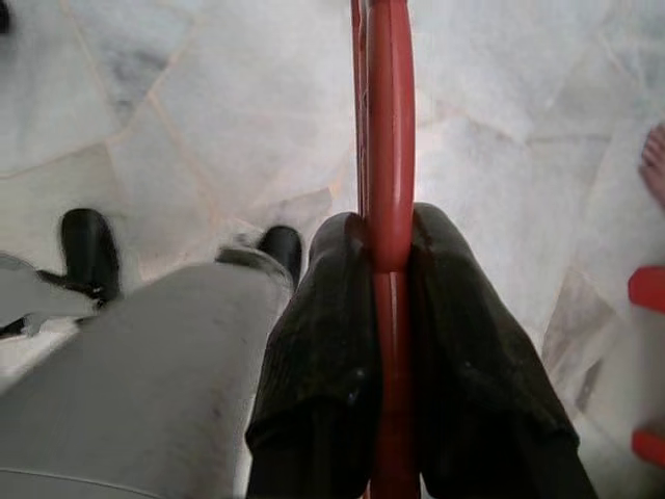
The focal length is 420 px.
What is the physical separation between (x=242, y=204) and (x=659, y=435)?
0.875m

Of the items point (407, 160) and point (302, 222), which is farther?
point (302, 222)

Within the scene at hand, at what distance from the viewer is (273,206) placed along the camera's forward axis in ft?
2.038

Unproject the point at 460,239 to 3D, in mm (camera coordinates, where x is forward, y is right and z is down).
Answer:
(79, 24, -1)

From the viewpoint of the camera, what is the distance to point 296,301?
67 mm

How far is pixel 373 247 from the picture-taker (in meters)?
0.075

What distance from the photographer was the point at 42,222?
0.586m

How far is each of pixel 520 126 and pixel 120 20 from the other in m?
0.595

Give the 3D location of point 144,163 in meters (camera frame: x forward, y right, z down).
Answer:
(0.591, -0.264, -0.113)

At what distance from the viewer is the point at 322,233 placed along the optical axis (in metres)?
0.088

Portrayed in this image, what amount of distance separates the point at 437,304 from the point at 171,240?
1.969 feet

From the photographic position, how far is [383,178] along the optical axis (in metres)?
0.072

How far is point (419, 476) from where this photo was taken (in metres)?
0.065

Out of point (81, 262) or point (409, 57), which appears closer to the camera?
point (409, 57)

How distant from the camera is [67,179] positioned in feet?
1.908

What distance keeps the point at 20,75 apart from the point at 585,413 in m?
1.038

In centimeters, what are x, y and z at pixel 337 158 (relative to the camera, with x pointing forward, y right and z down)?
(61.9, 0.8, -12.6)

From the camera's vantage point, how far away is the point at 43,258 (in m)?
0.592

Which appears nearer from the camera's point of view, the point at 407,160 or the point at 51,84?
the point at 407,160

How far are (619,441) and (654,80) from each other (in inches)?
25.29

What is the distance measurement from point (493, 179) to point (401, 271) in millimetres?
627
